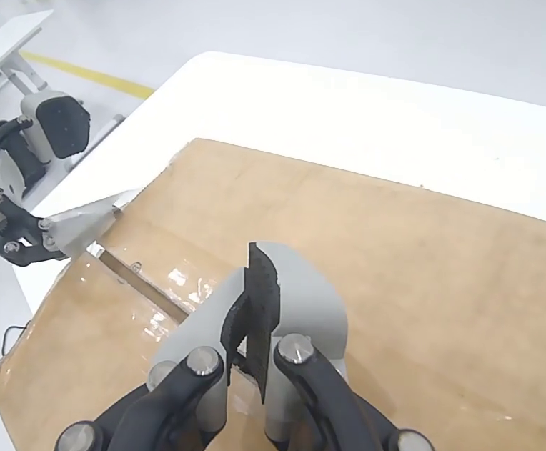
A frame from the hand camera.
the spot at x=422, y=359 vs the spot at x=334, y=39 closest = The spot at x=422, y=359
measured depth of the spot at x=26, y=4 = 4.55 m
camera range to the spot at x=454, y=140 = 0.40 m
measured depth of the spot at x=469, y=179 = 0.36 m
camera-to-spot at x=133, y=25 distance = 2.96 m
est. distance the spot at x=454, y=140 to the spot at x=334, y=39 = 1.59 m
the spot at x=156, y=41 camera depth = 2.56 m
